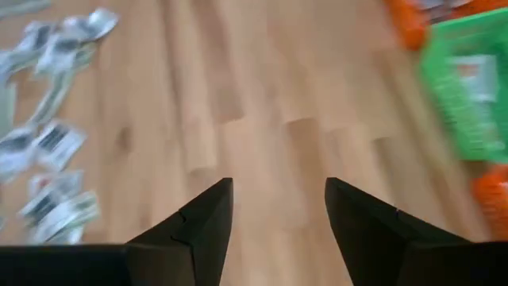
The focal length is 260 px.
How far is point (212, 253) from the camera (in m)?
0.07
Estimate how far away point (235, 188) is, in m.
0.29
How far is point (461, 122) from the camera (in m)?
0.26
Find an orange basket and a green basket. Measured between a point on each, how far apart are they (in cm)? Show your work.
Orange basket: pixel (411, 23), depth ≈ 29.3 cm
Green basket: pixel (473, 35), depth ≈ 28.6 cm
Difference in the image plane ≈ 6.8 cm
Depth difference = 29.3 − 28.6 = 0.7 cm
Distance = √(difference in the image plane² + depth difference²) = √(6.8² + 0.7²) = 6.8 cm
